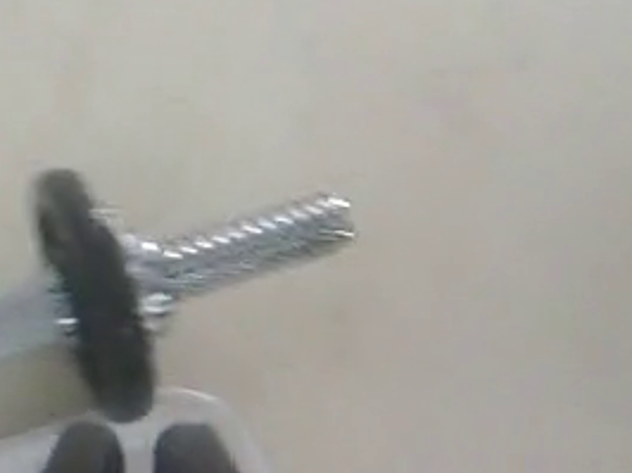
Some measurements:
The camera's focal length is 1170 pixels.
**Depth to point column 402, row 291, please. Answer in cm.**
Roughly 49.2 cm.

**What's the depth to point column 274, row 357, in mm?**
Roughly 466 mm.

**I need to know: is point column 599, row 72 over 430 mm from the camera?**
Yes.

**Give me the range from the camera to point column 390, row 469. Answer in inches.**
Roughly 18.1 in.

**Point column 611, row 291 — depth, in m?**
Roughly 0.515 m.

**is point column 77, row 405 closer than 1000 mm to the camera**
Yes.

